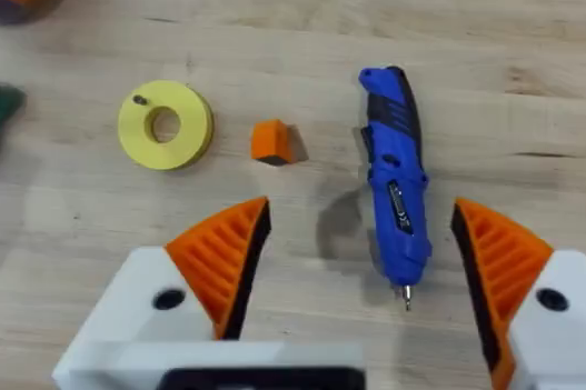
Operator: How far is the yellow disc @ column 160, row 95 from the blue screwdriver @ column 397, row 179 (inches)?
Robot: 9.8 inches.
Operator: Ignore everything else; how wide is the yellow disc (inches)?
Robot: 3.7 inches.
